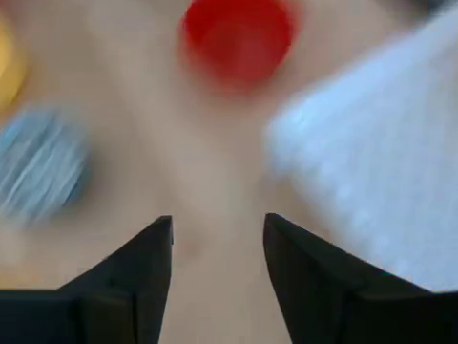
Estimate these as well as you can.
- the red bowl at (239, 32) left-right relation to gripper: Right.
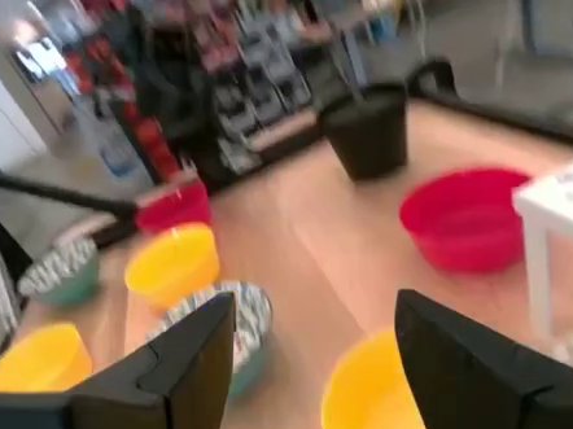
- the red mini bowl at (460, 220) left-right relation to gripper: Right.
